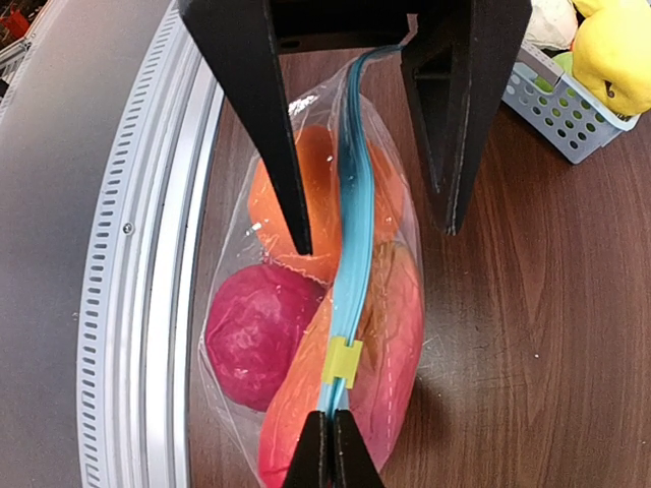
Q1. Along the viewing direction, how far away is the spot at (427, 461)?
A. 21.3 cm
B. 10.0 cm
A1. A

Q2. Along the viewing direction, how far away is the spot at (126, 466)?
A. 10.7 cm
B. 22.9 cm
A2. B

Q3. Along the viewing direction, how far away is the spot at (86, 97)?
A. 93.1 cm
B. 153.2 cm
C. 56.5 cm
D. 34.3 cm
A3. D

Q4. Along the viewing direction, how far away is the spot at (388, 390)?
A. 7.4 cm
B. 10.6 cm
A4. B

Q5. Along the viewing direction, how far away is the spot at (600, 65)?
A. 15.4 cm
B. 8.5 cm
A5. A

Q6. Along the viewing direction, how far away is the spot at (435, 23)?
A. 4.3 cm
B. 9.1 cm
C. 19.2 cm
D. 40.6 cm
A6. B

